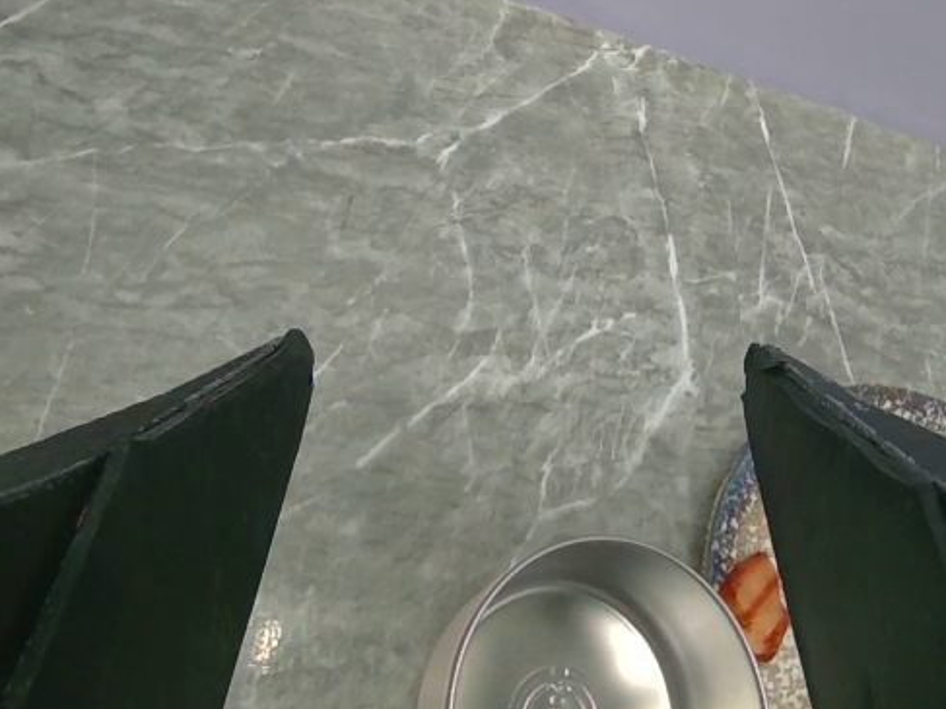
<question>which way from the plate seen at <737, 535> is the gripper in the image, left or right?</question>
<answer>Left</answer>
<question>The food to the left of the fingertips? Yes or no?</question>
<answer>No</answer>
